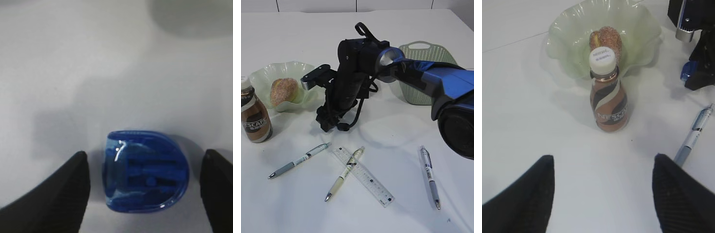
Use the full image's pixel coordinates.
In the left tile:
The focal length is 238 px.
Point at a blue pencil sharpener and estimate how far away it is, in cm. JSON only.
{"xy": [146, 177], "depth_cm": 11.1}
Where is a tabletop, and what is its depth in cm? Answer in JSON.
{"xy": [135, 72], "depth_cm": 12.7}
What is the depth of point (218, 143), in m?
0.126
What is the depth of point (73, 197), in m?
0.097
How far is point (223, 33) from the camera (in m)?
0.127
